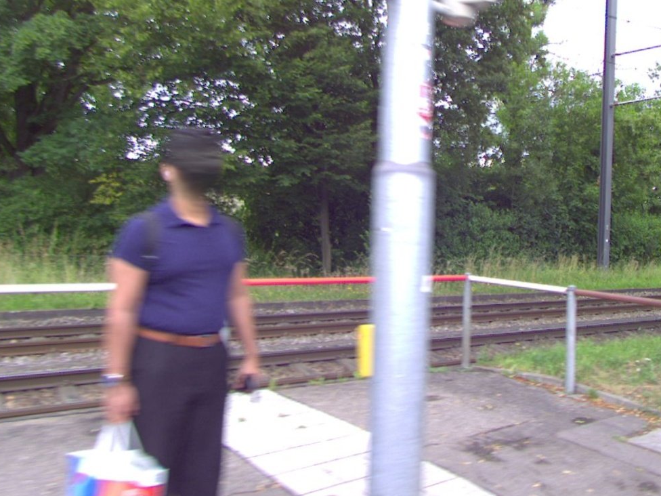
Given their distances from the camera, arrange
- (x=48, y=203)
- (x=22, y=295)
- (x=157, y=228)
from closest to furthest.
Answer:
(x=157, y=228)
(x=22, y=295)
(x=48, y=203)

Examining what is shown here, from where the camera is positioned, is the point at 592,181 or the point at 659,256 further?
the point at 659,256

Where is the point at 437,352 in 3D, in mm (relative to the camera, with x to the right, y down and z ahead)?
(1486, 1393, 9190)

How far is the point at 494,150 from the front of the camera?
949 inches

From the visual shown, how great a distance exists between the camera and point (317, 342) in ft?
31.7

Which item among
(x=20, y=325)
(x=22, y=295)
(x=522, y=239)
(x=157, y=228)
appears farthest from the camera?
(x=522, y=239)

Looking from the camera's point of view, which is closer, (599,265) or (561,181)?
(599,265)

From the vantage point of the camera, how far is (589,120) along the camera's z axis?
23848 millimetres

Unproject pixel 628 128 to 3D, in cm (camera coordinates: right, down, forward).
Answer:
(1084, -419, 2339)

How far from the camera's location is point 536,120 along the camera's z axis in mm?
23082

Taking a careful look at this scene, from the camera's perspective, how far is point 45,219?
69.1 ft

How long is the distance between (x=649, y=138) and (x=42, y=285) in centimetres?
2216

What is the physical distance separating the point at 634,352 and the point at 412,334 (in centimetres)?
458

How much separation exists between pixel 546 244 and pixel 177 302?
876 inches

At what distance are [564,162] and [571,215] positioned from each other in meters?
4.90

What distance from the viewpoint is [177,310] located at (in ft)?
8.47

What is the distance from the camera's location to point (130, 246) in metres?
2.53

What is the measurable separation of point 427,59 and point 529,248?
21.7 meters

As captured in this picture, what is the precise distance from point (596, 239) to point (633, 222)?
3.83 m

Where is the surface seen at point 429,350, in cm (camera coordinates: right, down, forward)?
(138, 137, 925)

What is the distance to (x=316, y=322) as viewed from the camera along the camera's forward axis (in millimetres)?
11027

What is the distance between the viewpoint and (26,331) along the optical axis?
10399mm
